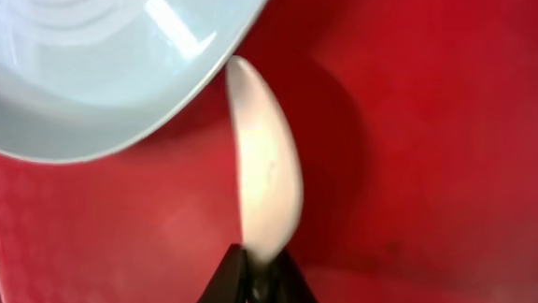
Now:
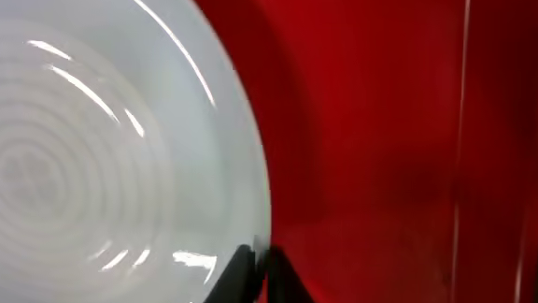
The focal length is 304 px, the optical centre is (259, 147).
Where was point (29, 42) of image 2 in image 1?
out of view
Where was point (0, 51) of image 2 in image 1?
out of view
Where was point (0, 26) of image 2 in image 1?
out of view
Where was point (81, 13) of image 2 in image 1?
out of view
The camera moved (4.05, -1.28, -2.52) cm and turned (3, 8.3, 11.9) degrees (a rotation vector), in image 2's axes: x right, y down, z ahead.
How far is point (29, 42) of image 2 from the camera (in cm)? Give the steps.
Same point in image 1: out of view, so can't triangulate
Estimated depth ≈ 10.8 cm
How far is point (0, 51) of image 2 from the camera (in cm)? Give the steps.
Same point in image 1: out of view, so can't triangulate
Estimated depth ≈ 11.0 cm
